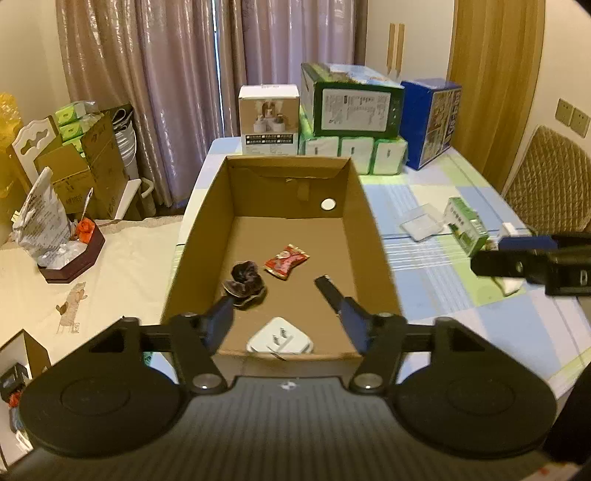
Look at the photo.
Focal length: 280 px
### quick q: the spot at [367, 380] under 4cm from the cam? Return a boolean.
False

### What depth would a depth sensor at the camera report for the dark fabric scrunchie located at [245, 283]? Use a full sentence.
The z-distance from the camera to the dark fabric scrunchie located at [245, 283] is 36.7cm.

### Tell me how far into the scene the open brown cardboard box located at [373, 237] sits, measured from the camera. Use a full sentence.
The range from the camera to the open brown cardboard box located at [373, 237] is 32.2cm.

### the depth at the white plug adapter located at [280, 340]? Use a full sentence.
The white plug adapter located at [280, 340] appears at a camera distance of 30.8cm.

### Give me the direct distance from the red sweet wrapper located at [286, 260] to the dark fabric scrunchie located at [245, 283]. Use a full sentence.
The red sweet wrapper located at [286, 260] and the dark fabric scrunchie located at [245, 283] are 8.4cm apart.

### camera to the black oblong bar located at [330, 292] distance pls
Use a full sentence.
From the lens, the black oblong bar located at [330, 292] is about 39.4cm away.

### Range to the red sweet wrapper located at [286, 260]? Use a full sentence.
The distance from the camera to the red sweet wrapper located at [286, 260] is 42.4cm.

